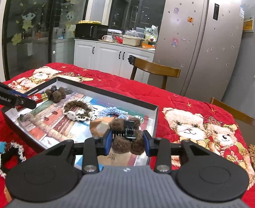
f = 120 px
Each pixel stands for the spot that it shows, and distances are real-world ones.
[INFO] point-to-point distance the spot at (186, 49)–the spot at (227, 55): 474 mm
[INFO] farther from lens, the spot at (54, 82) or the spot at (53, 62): the spot at (53, 62)
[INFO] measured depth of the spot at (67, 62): 1994 mm
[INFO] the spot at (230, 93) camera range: 1040 mm
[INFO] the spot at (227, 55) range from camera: 919 mm
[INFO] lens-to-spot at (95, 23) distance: 1616 mm
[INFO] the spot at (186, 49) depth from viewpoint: 1065 mm
